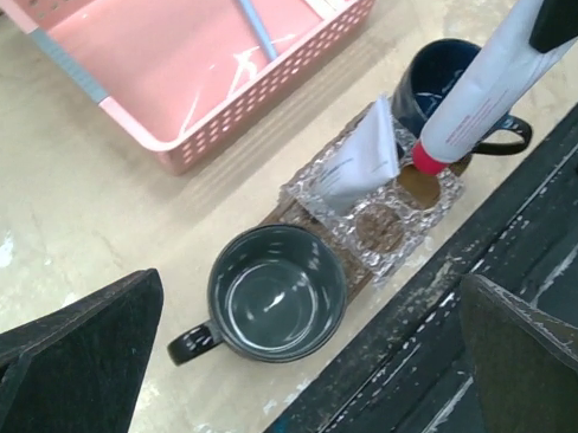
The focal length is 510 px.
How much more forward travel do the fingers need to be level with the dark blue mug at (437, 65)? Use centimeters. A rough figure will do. 30 cm
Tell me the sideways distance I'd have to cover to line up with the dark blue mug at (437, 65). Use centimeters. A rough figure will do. right 10 cm
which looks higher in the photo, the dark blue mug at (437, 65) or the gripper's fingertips the dark blue mug at (437, 65)
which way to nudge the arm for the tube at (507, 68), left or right right
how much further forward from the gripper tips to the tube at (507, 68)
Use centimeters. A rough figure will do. 14 cm
